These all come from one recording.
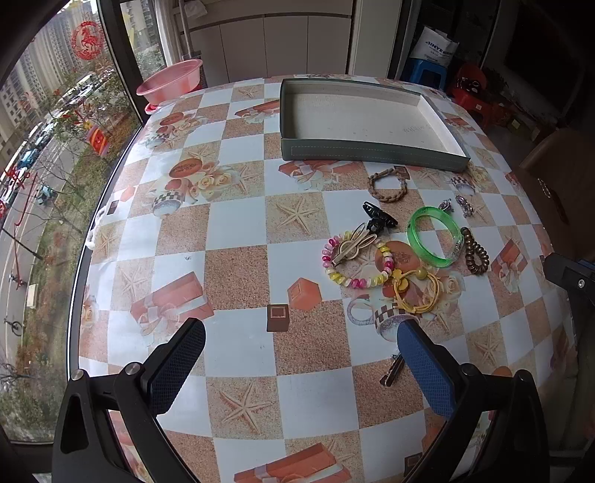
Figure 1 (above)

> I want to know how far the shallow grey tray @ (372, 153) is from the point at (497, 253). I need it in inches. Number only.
8.9
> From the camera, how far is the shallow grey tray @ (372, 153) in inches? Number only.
10.6
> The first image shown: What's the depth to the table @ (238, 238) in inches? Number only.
9.3
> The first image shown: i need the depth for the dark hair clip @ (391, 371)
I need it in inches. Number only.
6.7
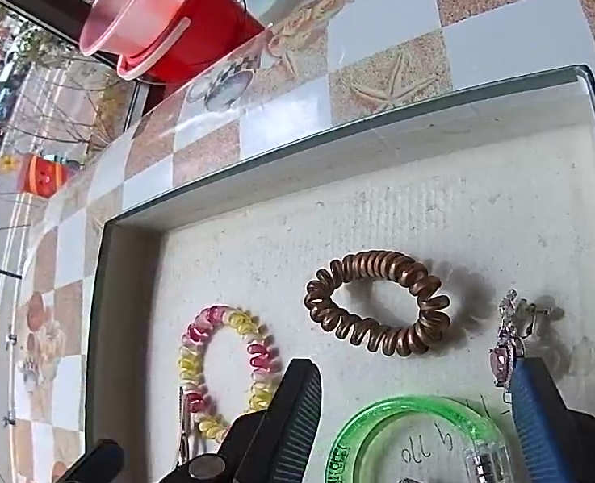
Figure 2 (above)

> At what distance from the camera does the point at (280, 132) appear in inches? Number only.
10.4
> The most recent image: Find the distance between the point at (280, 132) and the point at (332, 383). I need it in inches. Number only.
5.4
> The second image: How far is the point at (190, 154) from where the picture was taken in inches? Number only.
12.6
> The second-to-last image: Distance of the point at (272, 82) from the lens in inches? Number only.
15.1
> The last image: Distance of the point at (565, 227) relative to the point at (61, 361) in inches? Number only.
16.1
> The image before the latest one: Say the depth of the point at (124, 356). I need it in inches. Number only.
6.9
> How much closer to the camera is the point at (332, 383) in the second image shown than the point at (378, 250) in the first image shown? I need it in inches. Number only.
1.2
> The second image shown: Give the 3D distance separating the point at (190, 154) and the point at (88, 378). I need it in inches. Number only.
6.1
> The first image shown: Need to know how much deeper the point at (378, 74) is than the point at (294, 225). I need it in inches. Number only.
37.4
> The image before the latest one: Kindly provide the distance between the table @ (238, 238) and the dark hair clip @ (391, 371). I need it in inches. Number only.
7.8
